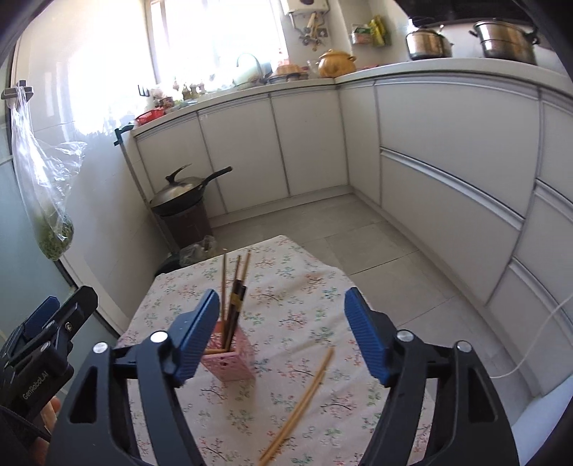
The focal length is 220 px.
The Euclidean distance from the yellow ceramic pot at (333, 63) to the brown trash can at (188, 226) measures 46.3 inches.
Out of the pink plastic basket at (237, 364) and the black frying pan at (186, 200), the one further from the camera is the black frying pan.
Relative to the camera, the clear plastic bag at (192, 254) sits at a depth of 35.8 inches.
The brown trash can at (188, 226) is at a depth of 41.0 inches.
